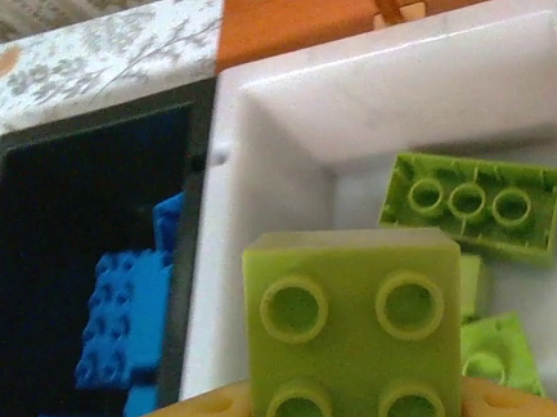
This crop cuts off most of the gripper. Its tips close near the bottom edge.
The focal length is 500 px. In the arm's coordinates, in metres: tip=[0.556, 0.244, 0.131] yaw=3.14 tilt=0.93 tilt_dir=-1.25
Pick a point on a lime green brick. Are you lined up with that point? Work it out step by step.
Lime green brick: at (354, 367)
Spot straight below the gripper: (357, 403)
Error right in the picture: about 0.009 m
Error up in the picture: about 0.004 m
Picture right, in the arm's axes = (cos(yaw), sin(yaw)) = (cos(3.14), sin(3.14)) = (-1.000, 0.002)
Picture up, in the arm's axes = (-sin(yaw), cos(yaw)) = (-0.002, -1.000)
Move = error right * picture right + error up * picture up = 0.009 * (-1.000, 0.002) + 0.004 * (-0.002, -1.000) = (-0.009, -0.004) m
Target = tip + move = (0.556, 0.244) + (-0.009, -0.004) = (0.547, 0.240) m
Length of the move = sqrt((-0.009)^2 + (-0.004)^2) = 0.010 m
Lined up (within 0.02 m)? 0.010 < 0.02, so yes
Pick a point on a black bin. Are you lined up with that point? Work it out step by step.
Black bin: at (64, 174)
Spot straight below the gripper: (357, 403)
Error right in the picture: about -0.159 m
Error up in the picture: about 0.106 m
Picture right, in the arm's axes = (cos(yaw), sin(yaw)) = (cos(3.14), sin(3.14)) = (-1.000, 0.002)
Picture up, in the arm's axes = (-sin(yaw), cos(yaw)) = (-0.002, -1.000)
Move = error right * picture right + error up * picture up = -0.159 * (-1.000, 0.002) + 0.106 * (-0.002, -1.000) = (0.159, -0.106) m
Target = tip + move = (0.556, 0.244) + (0.159, -0.106) = (0.715, 0.138) m
Length of the move = sqrt(0.159^2 + (-0.106)^2) = 0.191 m
Lined up (within 0.02 m)? 0.191 >= 0.02, so no
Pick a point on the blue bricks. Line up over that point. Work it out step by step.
Blue bricks: at (129, 303)
Spot straight below the gripper: (357, 403)
Error right in the picture: about -0.145 m
Error up in the picture: about 0.053 m
Picture right, in the arm's axes = (cos(yaw), sin(yaw)) = (cos(3.14), sin(3.14)) = (-1.000, 0.002)
Picture up, in the arm's axes = (-sin(yaw), cos(yaw)) = (-0.002, -1.000)
Move = error right * picture right + error up * picture up = -0.145 * (-1.000, 0.002) + 0.053 * (-0.002, -1.000) = (0.145, -0.053) m
Target = tip + move = (0.556, 0.244) + (0.145, -0.053) = (0.701, 0.191) m
Length of the move = sqrt(0.145^2 + (-0.053)^2) = 0.154 m
Lined up before moving (within 0.02 m)? 0.154 >= 0.02, so no
